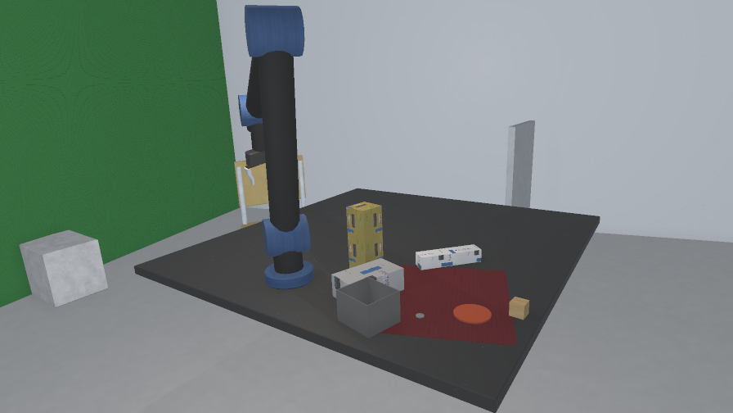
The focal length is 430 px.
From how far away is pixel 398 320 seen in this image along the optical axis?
100.3cm

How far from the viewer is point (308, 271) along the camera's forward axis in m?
1.222

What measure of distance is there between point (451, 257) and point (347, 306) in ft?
1.441

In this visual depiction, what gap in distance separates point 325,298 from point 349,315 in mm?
167

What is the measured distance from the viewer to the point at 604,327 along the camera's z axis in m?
2.249

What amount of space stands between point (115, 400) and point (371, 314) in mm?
1538

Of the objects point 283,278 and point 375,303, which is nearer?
point 375,303

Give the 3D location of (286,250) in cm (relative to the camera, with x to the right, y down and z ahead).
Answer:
(-21.9, 12.0, 118.9)

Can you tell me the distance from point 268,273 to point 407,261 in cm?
42.5

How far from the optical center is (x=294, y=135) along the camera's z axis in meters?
1.080

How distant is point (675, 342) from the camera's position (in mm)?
2100

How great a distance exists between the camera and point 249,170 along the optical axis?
159.3 cm

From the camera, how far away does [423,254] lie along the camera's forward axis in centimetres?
129.7

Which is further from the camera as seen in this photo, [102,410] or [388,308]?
[102,410]

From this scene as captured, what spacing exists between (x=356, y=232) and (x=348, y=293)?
22.3cm

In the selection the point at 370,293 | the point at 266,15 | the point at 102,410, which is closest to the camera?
the point at 266,15

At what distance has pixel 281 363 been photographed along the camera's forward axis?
6.760 ft

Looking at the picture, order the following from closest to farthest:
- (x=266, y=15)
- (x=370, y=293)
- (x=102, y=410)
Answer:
(x=266, y=15)
(x=370, y=293)
(x=102, y=410)

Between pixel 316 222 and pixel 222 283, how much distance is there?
0.600 meters

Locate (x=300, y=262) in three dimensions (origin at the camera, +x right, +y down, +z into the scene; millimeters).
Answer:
(-187, 159, 1231)

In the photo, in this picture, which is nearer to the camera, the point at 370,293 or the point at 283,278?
the point at 370,293

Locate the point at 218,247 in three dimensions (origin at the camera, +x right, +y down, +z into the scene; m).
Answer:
(-0.528, 0.145, 1.553)

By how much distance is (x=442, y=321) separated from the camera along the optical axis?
3.283ft
